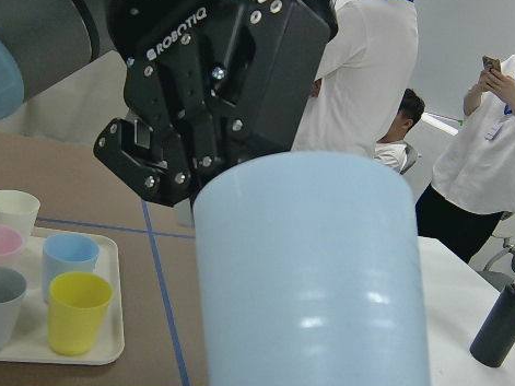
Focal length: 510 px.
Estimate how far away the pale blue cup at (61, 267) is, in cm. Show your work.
Real span: about 6.6 cm
Edge pixels: (43, 267), (94, 267)
Span in the image = 94 - 43 = 51 px
Distance = focal length * real span / span in the image = 510 * 6.6 / 51 = 66.0 cm
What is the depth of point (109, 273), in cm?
81.5
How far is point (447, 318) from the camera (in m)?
1.24
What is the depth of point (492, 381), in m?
1.06
